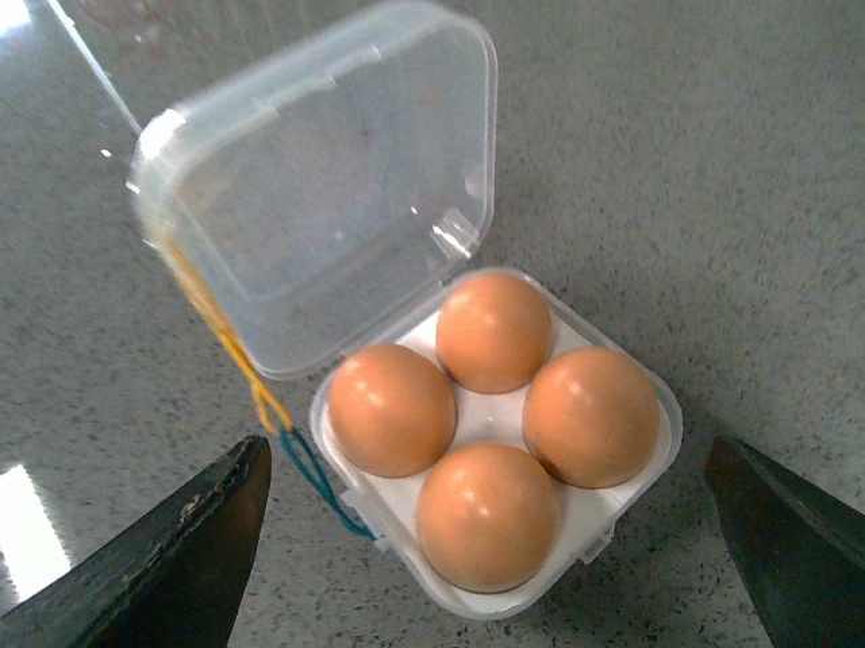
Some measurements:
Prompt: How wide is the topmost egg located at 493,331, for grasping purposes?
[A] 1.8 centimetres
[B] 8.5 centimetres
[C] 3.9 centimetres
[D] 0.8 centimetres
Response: C

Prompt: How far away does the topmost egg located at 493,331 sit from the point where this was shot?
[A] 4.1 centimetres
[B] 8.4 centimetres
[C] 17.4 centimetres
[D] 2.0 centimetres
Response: C

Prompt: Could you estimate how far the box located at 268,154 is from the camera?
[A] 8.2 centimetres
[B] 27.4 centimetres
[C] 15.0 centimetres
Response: C

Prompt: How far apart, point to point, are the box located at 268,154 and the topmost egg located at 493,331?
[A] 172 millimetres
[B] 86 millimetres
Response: B

